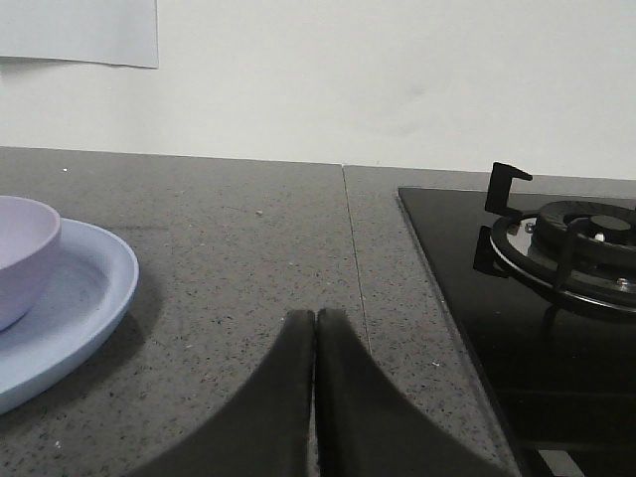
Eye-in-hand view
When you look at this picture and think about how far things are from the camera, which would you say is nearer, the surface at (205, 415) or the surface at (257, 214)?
the surface at (205, 415)
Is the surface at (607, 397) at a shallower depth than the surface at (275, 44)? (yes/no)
yes
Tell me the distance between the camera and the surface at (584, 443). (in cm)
23.3 centimeters
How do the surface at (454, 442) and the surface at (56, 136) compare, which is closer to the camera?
the surface at (454, 442)
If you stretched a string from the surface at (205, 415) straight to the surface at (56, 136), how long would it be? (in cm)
54.7 centimeters
